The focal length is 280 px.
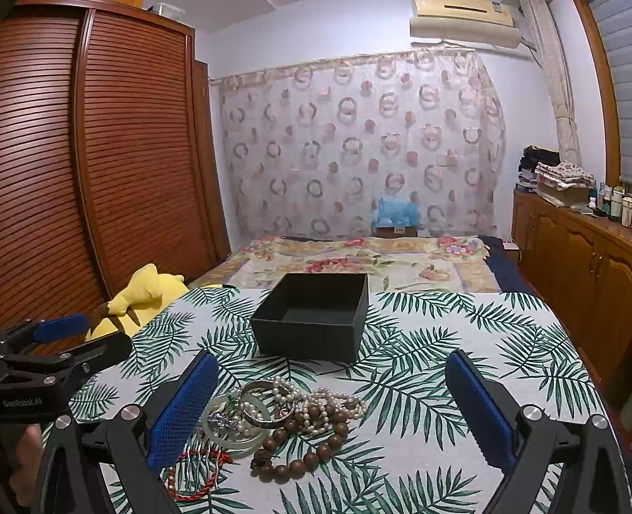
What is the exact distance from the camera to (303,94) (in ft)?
6.497

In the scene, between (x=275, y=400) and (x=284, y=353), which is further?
(x=284, y=353)

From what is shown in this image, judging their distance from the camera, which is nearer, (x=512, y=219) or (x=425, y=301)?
(x=425, y=301)

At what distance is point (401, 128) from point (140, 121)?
1.756m

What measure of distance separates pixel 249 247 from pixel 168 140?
0.764m

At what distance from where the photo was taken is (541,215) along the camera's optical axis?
1366mm

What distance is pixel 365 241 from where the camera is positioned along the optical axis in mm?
1523

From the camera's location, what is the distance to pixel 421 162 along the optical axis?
1952 mm

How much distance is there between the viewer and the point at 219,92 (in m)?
2.124

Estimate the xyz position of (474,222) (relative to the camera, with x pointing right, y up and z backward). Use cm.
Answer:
(124.0, 29.4, -193.5)

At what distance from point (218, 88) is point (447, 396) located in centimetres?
272.7

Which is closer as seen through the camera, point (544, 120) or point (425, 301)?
point (425, 301)

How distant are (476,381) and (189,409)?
0.336 feet

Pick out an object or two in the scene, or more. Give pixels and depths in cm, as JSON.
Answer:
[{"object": "table", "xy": [492, 333], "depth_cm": 30.7}]

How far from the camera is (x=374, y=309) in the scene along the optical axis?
0.411m

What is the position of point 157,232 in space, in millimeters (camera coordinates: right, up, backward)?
(-714, 122, -1109)

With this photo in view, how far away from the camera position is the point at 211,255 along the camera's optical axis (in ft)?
4.962

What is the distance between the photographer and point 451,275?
1074 millimetres
